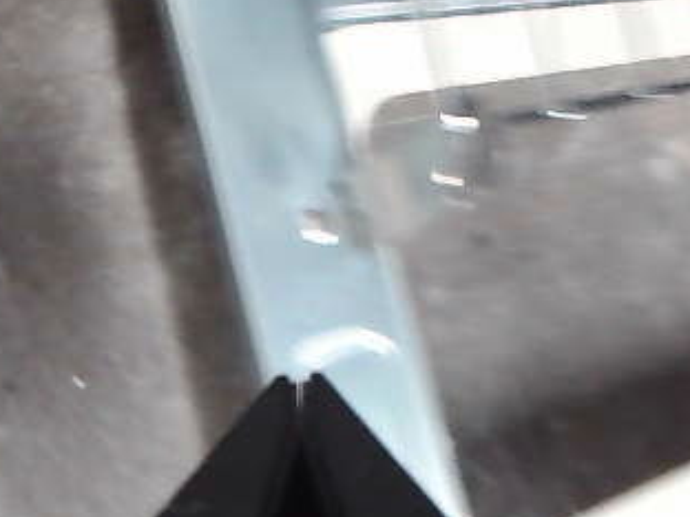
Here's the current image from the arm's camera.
From the lens, the spot at pixel 392,54 is about 213 millimetres away.
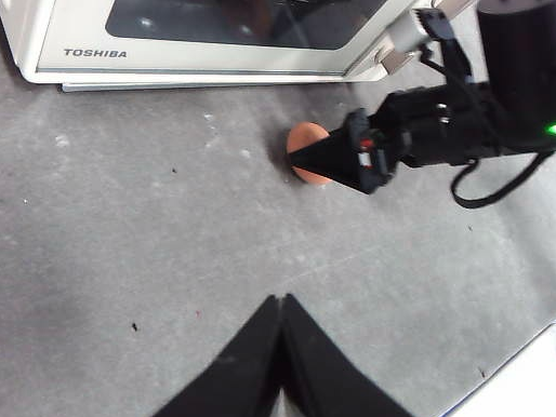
From the lens, the spot at pixel 316,39 is about 417 millimetres away.
